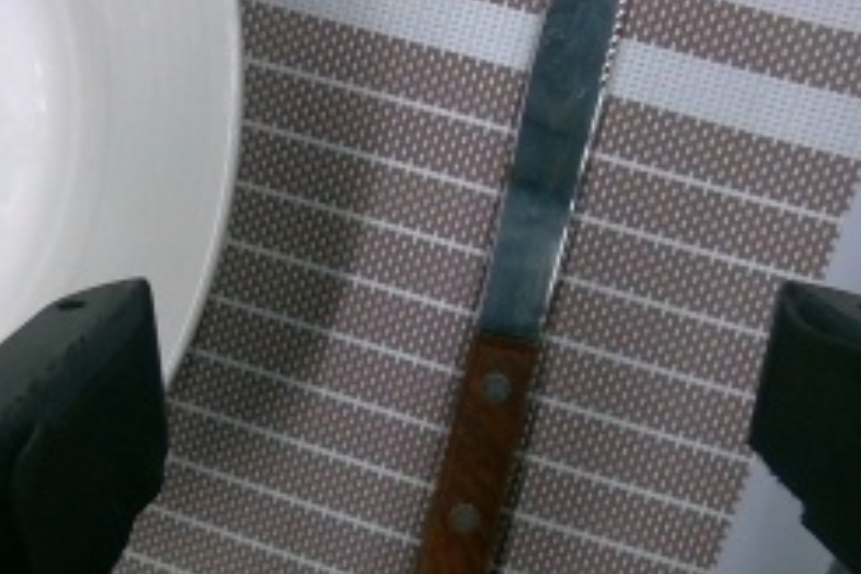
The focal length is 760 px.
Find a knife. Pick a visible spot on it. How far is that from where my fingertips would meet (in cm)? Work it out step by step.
Where the fingertips would meet: at (474, 364), depth ≈ 11.2 cm
Knife: at (558, 113), depth ≈ 15.3 cm
Forward = object depth − fingertip depth = 15.3 − 11.2 = 4.1 cm
Right of the fingertips ≈ 2.1 cm
Down from the fingertips ≈ -5.0 cm
Distance = √(forward² + right² + down²) = √(4.1² + 2.1² + (-5.0)²) = 6.8 cm
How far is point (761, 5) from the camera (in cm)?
14.8
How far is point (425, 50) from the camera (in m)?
0.158
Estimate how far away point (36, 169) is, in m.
0.166
